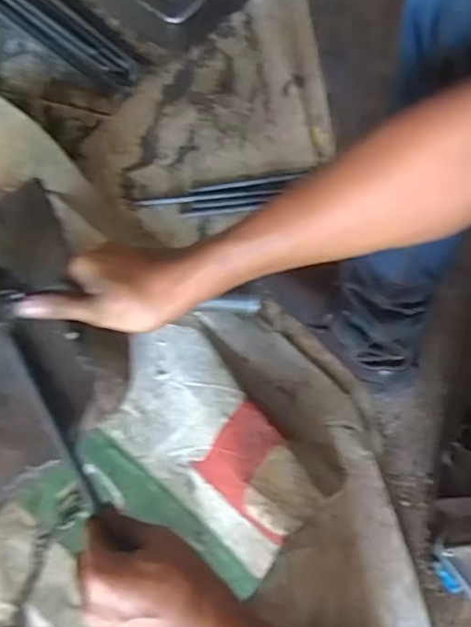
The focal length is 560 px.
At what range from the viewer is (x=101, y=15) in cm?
99.2

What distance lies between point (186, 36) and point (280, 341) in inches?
22.64

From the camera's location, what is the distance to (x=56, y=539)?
0.679 meters

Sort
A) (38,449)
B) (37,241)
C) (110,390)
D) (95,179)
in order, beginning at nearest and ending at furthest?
1. (38,449)
2. (37,241)
3. (110,390)
4. (95,179)

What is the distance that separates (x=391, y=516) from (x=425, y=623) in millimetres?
107

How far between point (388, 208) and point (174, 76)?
692 mm

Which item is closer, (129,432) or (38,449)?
(38,449)

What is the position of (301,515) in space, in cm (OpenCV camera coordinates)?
(7.0, 21.1, 60.3)

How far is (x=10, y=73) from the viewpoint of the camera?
94.7 cm

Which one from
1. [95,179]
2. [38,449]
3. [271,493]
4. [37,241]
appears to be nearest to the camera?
[38,449]

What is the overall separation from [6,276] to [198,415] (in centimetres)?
33.2

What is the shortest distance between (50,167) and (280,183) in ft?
1.088

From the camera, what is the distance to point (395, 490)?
0.667 meters

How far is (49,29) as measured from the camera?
3.133ft

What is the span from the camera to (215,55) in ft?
3.051

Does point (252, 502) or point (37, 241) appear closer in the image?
point (37, 241)

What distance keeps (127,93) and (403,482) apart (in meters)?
0.718

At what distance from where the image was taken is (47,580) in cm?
66.1

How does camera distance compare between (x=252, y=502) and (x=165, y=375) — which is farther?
(x=165, y=375)

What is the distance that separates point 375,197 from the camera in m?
0.339

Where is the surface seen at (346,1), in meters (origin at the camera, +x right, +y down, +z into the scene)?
(0.218, -0.612, 1.038)

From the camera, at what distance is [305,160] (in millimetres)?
830

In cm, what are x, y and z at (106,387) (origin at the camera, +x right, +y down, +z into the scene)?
(-15.2, 8.7, 68.4)
